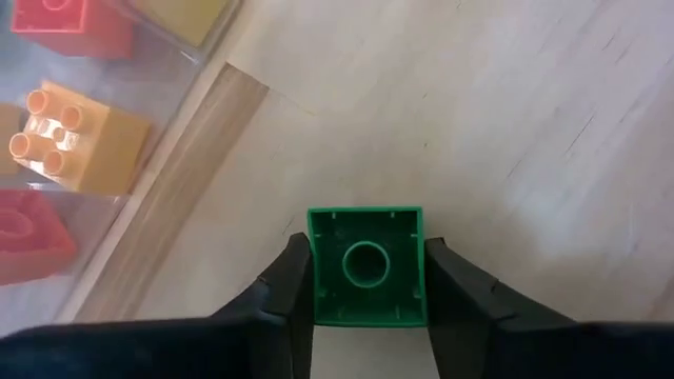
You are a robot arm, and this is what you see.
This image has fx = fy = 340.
Input: From where the camera is, is the surface at 322,195 the more distant one compared to the small green block at 367,266?
1. No 2. Yes
Output: 2
Input: From the camera, how far is the surface at 149,312?
1. 9 inches 2. 15 inches 3. 5 inches
Output: 3
Input: Depth check: which is nearer the camera, the surface at 591,236 or the surface at 154,180?
1. the surface at 591,236 2. the surface at 154,180
Output: 1
Input: What is the distance between the camera and the surface at 339,23?
1. 5 inches 2. 45 inches 3. 21 inches 4. 10 inches
Output: 1
Input: How long would a straight line from the surface at 154,180 to the surface at 322,195 be?
1. 3 inches 2. 5 inches
Output: 1
Input: What distance separates the surface at 347,18 from the camera?
1. 5 inches 2. 32 inches 3. 9 inches 4. 17 inches
Output: 1
Input: The surface at 230,255 is how far from the camera?
1. 22 inches 2. 11 inches 3. 47 inches 4. 5 inches
Output: 4
